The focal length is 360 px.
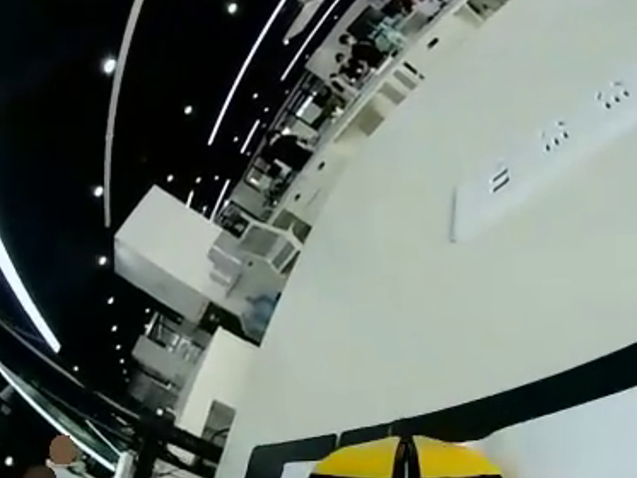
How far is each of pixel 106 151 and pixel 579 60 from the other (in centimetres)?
396.0

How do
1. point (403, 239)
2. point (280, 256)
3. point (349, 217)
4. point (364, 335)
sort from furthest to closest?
point (280, 256)
point (349, 217)
point (403, 239)
point (364, 335)

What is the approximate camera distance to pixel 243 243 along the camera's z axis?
11.183 ft

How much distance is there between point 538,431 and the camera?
71 millimetres

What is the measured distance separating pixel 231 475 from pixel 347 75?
19.162ft

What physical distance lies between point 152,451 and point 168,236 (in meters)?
4.265

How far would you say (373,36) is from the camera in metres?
4.990

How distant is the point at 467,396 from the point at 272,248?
3.175m

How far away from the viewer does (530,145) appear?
7.22 inches

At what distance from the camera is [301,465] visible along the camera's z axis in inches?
8.24

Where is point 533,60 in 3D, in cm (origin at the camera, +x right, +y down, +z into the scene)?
(17.8, -16.8, 25.1)

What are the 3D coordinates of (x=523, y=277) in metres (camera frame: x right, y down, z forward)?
(0.084, 0.015, 0.131)

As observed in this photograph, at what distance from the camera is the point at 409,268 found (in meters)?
0.238

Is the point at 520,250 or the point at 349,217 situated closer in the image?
the point at 520,250

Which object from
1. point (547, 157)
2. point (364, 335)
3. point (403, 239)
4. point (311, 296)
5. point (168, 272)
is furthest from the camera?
point (168, 272)

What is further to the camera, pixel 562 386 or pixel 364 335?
pixel 364 335

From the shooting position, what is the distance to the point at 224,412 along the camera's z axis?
173.6 cm

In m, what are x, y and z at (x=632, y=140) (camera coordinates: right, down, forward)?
(0.129, -0.049, 0.106)

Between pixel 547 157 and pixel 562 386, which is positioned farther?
pixel 547 157

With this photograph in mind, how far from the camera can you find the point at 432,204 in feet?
0.870

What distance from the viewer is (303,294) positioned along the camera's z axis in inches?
19.57

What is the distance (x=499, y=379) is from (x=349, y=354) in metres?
0.146

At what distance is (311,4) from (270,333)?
6.239 metres
